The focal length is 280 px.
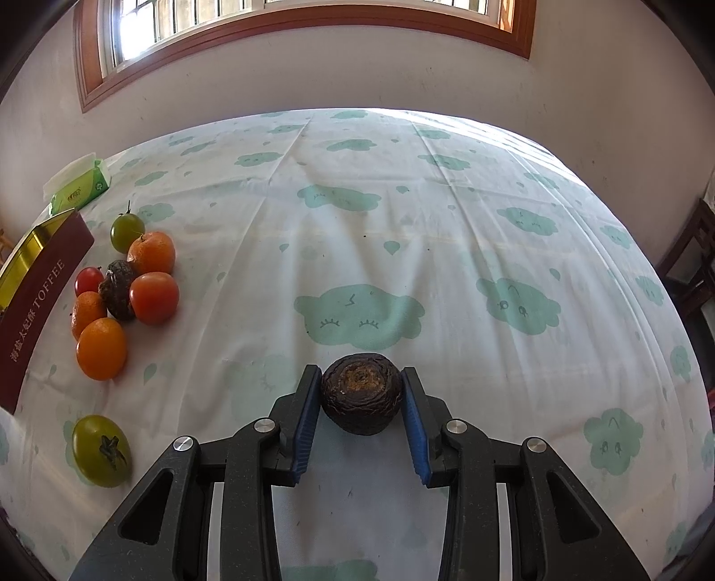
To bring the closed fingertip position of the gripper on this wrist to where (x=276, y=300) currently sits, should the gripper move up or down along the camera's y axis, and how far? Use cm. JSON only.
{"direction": "up", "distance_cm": 3.8}

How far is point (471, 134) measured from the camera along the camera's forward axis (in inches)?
15.45

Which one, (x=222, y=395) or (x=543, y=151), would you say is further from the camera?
(x=543, y=151)

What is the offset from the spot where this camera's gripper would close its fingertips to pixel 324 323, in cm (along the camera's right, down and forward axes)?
(-2.0, -2.5, 2.0)

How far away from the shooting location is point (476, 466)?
5.8 cm

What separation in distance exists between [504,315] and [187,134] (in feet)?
2.133

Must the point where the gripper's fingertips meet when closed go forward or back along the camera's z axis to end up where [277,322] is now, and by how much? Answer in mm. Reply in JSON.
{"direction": "forward", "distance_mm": 19}

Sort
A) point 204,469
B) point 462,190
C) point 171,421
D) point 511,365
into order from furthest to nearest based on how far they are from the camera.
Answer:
point 462,190 → point 511,365 → point 171,421 → point 204,469

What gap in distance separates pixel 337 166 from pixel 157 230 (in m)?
0.198

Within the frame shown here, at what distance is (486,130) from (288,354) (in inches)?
21.62

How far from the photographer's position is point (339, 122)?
387 mm

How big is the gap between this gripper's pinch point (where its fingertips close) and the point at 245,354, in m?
0.062

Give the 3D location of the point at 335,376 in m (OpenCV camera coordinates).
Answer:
(-0.010, 0.031, 0.112)

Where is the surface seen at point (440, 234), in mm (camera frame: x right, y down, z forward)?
(63, -52, 199)

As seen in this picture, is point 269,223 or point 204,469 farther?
point 269,223

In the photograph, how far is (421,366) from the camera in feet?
0.440

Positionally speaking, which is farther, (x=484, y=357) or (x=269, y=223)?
(x=269, y=223)

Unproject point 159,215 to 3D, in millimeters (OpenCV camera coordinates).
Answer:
(-208, -91, 223)

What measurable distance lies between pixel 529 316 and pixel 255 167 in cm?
30.9

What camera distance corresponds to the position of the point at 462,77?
20.60 inches

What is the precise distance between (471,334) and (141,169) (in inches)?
21.42

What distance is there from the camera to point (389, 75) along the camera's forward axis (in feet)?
1.778

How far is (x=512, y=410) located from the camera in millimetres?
118

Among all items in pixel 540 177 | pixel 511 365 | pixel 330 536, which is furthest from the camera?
pixel 540 177

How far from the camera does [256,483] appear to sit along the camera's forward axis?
5.4 cm

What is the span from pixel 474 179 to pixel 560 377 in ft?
0.757

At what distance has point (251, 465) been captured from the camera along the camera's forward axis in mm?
60
